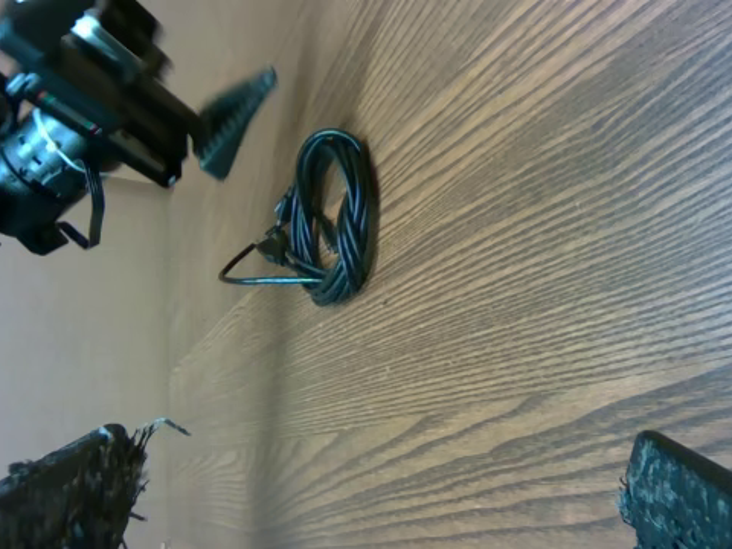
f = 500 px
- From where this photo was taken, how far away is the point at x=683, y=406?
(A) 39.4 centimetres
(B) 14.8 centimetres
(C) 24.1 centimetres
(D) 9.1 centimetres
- (B) 14.8 centimetres
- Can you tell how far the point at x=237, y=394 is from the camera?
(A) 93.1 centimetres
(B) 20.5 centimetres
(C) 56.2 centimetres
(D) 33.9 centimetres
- (C) 56.2 centimetres
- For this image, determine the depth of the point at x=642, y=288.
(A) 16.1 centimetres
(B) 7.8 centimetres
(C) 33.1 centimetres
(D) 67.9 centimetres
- (A) 16.1 centimetres
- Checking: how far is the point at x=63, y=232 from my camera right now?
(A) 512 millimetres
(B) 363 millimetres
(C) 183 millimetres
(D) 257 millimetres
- (B) 363 millimetres
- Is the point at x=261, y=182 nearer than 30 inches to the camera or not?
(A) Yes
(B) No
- (A) Yes
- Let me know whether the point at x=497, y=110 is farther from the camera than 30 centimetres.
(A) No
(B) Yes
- (A) No
